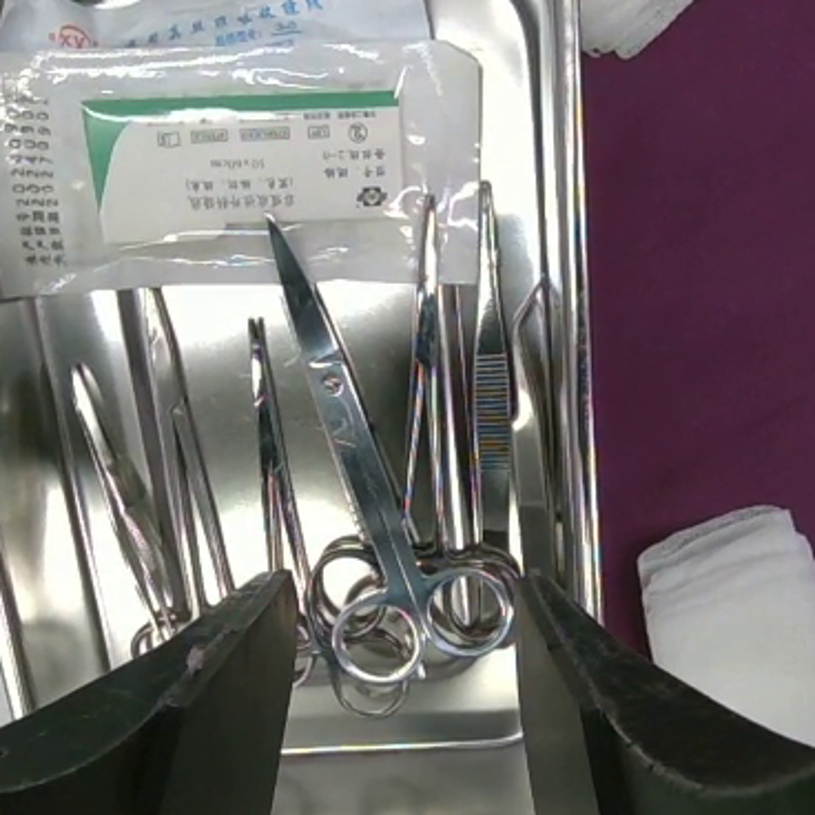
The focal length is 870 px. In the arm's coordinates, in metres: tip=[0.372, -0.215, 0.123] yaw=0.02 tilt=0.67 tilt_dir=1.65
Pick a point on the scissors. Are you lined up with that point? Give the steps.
Scissors: at (408, 594)
Where the gripper would land if lowered straight down: (432, 470)
Offset right in the picture ~ -0.007 m
Offset up in the picture ~ -0.037 m
Picture right, in the arm's axes = (cos(yaw), sin(yaw)) = (cos(0.02), sin(0.02)) = (1.000, 0.020)
Picture up, in the arm's axes = (-sin(yaw), cos(yaw)) = (-0.020, 1.000)
Move = offset right * picture right + offset up * picture up = -0.007 * (1.000, 0.020) + (-0.037) * (-0.020, 1.000) = (-0.006, -0.037) m
Target = tip + move = (0.372, -0.215) + (-0.006, -0.037) = (0.366, -0.252) m
Distance to move = sqrt((-0.006)**2 + (-0.037)**2) = 0.037 m
Lined up (within 0.02 m)? 0.037 >= 0.02, so no
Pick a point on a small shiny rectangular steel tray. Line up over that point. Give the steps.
Small shiny rectangular steel tray: at (426, 782)
Where the gripper would land if lowered straight down: (432, 470)
Offset right in the picture ~ -0.002 m
Offset up in the picture ~ -0.097 m
Picture right, in the arm's axes = (cos(yaw), sin(yaw)) = (cos(0.02), sin(0.02)) = (1.000, 0.020)
Picture up, in the arm's axes = (-sin(yaw), cos(yaw)) = (-0.020, 1.000)
Move = offset right * picture right + offset up * picture up = -0.002 * (1.000, 0.020) + (-0.097) * (-0.020, 1.000) = (0.000, -0.097) m
Target = tip + move = (0.372, -0.215) + (0.000, -0.097) = (0.372, -0.312) m
Distance to move = sqrt(0.000**2 + (-0.097)**2) = 0.097 m
Already lined up (within 0.02 m)? 0.097 >= 0.02, so no
